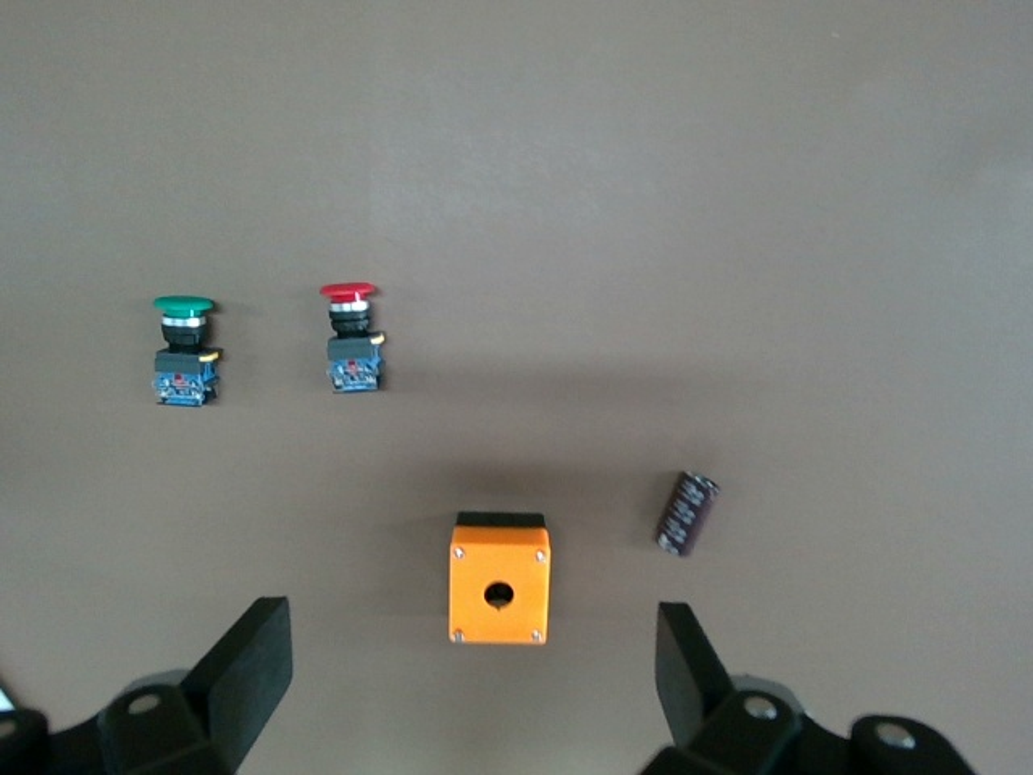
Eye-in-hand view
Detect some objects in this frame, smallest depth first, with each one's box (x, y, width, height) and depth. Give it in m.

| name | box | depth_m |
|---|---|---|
| orange box | [449, 512, 103, 132] | 0.449 |
| black cylindrical capacitor | [657, 471, 63, 86] | 0.484 |

